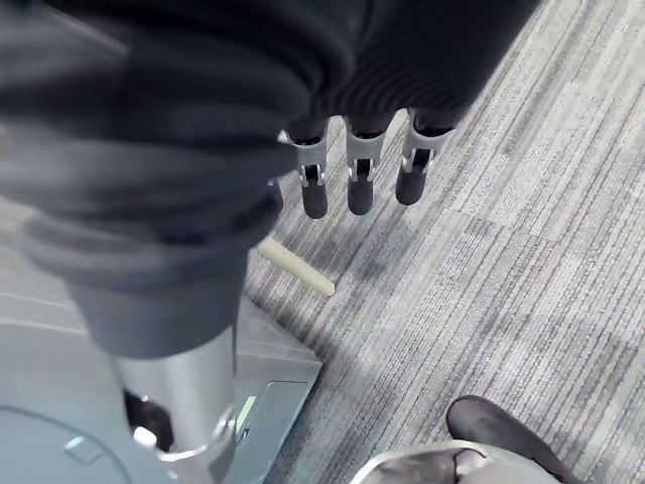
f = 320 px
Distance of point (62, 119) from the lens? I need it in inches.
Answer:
1.7 inches.
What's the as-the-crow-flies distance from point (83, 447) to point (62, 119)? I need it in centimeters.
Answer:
23.8 centimeters.
